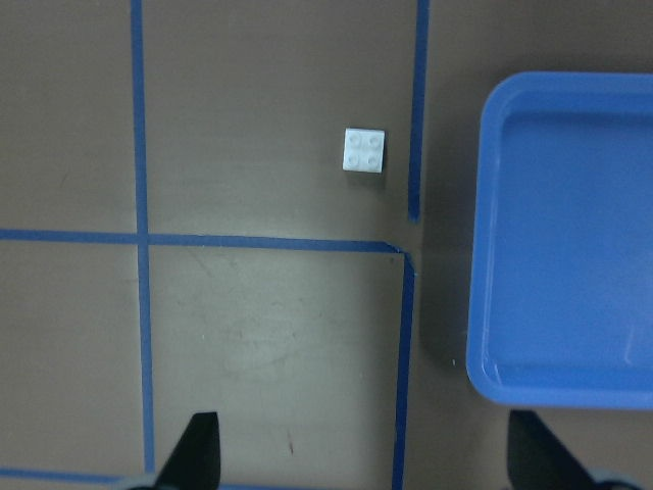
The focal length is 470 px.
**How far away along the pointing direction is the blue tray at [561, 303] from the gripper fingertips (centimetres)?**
25.8

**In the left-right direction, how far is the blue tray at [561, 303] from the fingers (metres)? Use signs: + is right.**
0.191

